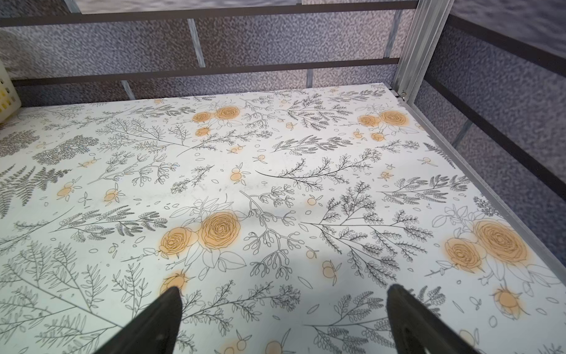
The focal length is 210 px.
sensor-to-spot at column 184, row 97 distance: 0.381 m
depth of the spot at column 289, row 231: 0.201 m
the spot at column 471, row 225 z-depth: 0.201 m
